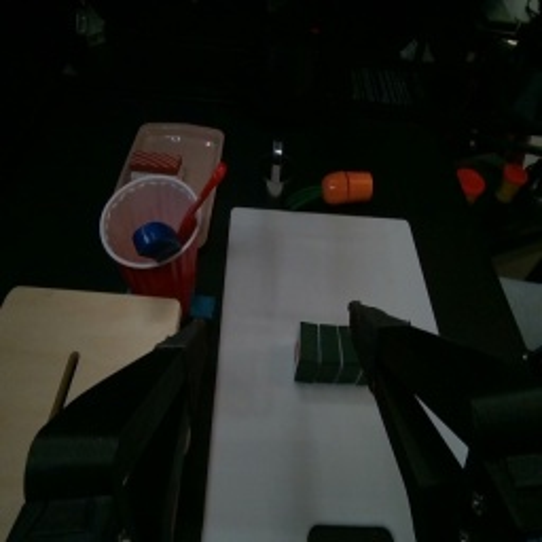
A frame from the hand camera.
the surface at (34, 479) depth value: 6.8 cm
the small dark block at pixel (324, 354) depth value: 34.4 cm
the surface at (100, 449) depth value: 7.0 cm
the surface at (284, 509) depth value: 30.7 cm
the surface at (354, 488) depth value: 32.0 cm
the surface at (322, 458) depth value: 33.1 cm
